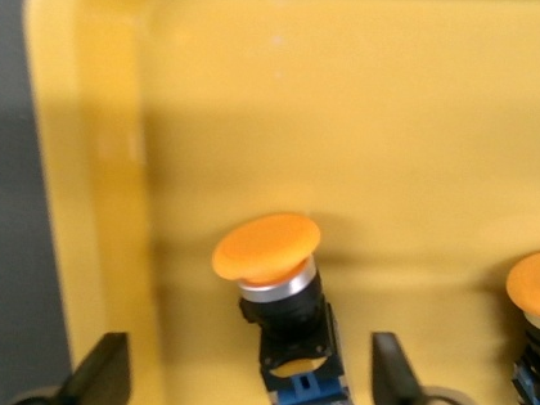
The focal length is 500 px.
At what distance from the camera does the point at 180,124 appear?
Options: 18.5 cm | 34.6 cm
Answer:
18.5 cm
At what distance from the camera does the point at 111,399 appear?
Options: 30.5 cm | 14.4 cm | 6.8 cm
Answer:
14.4 cm
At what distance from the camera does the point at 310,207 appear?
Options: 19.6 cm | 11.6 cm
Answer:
19.6 cm
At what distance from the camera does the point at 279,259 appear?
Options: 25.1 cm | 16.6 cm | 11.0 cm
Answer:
16.6 cm
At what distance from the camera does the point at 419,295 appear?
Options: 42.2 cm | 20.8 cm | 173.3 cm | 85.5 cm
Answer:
20.8 cm
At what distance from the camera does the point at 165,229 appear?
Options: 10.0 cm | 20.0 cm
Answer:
20.0 cm
